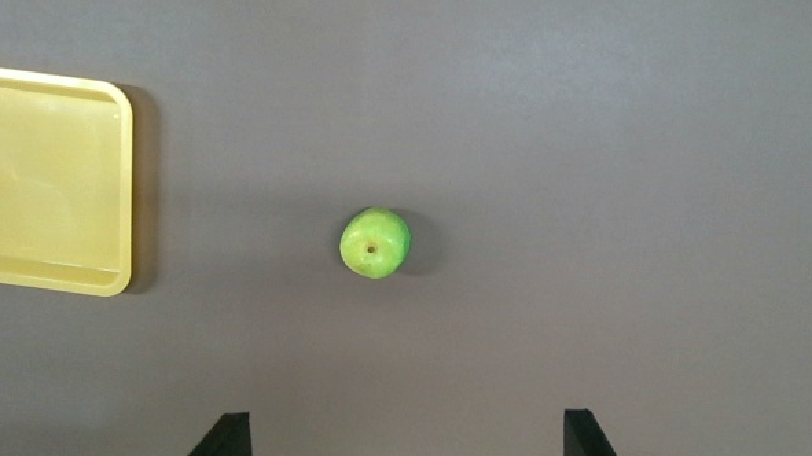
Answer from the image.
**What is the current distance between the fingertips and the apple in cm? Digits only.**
44.2

